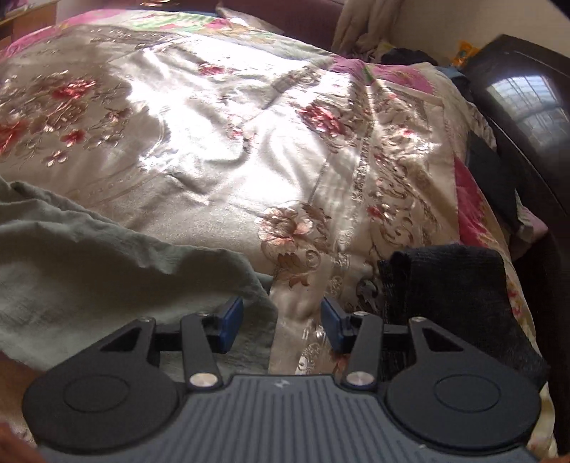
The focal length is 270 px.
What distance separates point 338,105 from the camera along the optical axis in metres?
0.495

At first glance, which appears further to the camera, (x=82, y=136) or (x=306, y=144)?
(x=306, y=144)

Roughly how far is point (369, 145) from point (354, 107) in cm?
13.1

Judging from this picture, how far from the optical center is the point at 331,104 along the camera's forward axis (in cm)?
49.1

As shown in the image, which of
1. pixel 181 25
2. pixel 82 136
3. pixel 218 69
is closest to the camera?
pixel 82 136

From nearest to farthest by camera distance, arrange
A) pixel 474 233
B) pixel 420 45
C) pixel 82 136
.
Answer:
pixel 82 136 < pixel 474 233 < pixel 420 45

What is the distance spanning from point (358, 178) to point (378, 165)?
2.86 inches

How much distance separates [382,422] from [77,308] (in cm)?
20.8

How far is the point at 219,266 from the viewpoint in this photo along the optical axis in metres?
0.180

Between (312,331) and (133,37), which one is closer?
(312,331)

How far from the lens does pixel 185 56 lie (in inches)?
19.00

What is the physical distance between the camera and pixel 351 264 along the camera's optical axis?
9.96 inches

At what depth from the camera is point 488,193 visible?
0.371 meters

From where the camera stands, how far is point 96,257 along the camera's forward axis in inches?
6.66

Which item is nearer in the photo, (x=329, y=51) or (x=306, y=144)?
(x=306, y=144)

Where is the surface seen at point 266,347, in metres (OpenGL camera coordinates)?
(-0.011, -0.073, -0.172)

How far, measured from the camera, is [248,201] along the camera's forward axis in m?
0.270

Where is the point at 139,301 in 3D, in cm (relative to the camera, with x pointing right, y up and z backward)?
(-10.4, -4.4, -17.0)

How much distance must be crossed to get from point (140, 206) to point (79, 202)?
66mm

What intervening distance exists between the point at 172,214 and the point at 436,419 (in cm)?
24.8

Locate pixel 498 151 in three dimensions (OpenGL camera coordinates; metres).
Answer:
(0.620, 0.255, -0.540)

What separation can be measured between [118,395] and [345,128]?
50.7 centimetres

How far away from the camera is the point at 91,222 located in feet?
0.592
